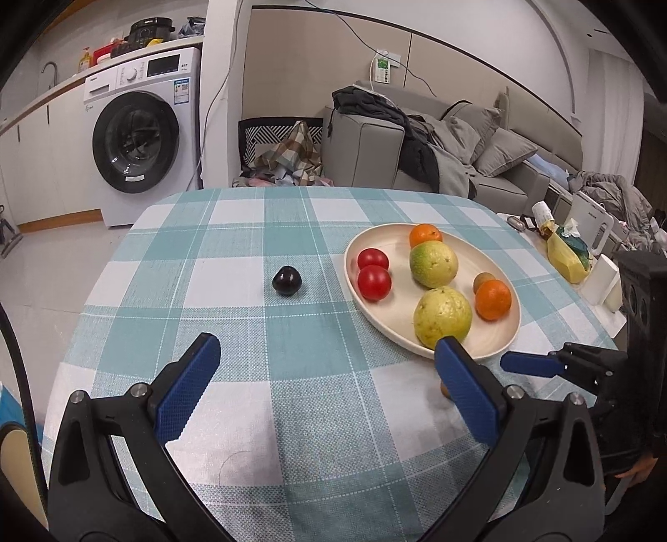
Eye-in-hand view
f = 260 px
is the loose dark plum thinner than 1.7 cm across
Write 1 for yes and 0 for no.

0

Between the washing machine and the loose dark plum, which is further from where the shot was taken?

washing machine

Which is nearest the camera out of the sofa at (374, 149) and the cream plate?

cream plate

